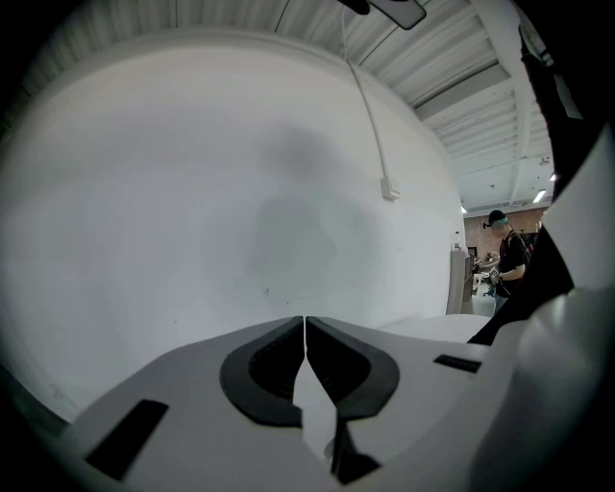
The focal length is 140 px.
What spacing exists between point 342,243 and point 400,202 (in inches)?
15.76

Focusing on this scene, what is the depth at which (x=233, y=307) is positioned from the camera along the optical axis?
0.30 metres

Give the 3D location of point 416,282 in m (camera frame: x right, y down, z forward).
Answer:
(0.554, 0.187, 0.623)

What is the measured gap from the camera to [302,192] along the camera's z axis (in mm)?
382

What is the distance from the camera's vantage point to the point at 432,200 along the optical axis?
2.558 feet

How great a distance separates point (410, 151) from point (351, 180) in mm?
662

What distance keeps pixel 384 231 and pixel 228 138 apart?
595 mm

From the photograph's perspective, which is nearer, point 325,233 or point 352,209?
point 325,233

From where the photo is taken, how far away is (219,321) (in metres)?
0.28

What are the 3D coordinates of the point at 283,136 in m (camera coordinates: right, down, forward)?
(-0.069, -0.319, 0.365)

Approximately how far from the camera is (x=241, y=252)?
31.5 cm

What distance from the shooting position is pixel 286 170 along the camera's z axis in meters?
0.37

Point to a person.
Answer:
(507, 255)

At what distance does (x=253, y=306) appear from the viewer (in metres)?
0.32

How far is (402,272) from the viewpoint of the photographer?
1.846 ft

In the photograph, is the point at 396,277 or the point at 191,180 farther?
the point at 396,277

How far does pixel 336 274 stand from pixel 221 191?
37.5 centimetres

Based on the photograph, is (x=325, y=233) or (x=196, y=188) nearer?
(x=196, y=188)
